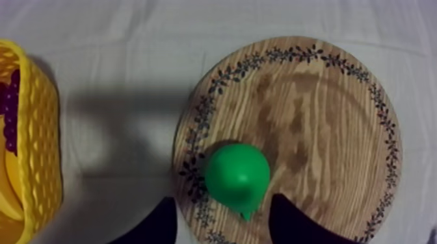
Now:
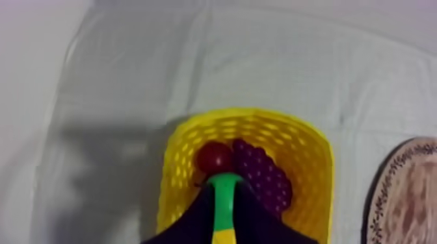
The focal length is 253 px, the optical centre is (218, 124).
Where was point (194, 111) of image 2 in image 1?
out of view
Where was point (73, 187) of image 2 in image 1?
out of view
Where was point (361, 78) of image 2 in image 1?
out of view
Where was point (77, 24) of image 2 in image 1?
out of view
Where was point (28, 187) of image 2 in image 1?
out of view
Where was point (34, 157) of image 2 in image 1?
out of view
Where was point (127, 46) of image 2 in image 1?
out of view
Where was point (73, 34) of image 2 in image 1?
out of view
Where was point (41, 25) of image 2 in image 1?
out of view
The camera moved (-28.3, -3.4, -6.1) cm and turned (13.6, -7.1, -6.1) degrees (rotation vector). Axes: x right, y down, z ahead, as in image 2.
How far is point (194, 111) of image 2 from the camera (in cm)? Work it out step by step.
In image 1: out of view, so can't triangulate
Depth by eye ≈ 39.8 cm
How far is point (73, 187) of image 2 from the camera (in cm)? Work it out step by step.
In image 1: out of view, so can't triangulate
Depth by eye ≈ 36.7 cm
